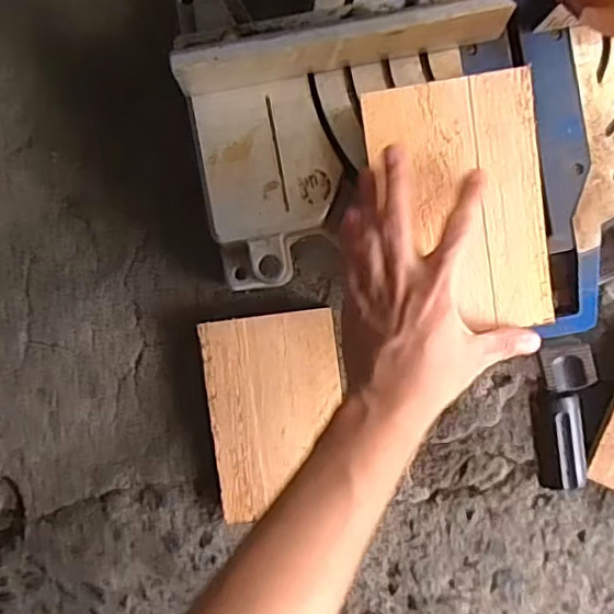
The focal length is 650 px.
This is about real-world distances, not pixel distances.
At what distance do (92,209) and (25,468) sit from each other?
0.237 m

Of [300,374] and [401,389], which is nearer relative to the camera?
[401,389]

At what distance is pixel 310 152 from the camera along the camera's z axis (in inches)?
18.60

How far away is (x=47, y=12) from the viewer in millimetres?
550

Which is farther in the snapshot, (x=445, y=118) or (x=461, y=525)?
(x=461, y=525)

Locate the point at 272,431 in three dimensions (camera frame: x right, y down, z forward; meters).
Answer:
(-0.029, 0.106, 0.554)

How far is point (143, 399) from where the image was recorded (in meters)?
0.570

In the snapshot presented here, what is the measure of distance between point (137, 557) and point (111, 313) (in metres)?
0.220

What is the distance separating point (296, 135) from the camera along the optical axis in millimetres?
472

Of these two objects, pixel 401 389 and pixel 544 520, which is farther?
pixel 544 520

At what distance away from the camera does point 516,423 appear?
57.0 cm

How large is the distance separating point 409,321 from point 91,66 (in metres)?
0.356

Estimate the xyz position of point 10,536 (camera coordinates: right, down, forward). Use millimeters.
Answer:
(-268, 207, 588)

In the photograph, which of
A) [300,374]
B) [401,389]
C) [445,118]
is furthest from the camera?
[300,374]

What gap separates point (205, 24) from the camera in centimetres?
51.3

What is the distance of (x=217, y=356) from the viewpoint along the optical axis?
0.547m

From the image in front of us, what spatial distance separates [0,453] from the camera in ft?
1.894

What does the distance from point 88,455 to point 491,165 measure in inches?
16.31

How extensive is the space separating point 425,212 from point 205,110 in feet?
0.570

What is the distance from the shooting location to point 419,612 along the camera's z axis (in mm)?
576

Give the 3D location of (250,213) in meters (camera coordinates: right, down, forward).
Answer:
(-0.041, -0.068, 0.473)

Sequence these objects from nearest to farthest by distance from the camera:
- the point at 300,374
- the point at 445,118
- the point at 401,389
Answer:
the point at 401,389 → the point at 445,118 → the point at 300,374

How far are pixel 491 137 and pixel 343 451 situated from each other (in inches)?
9.18
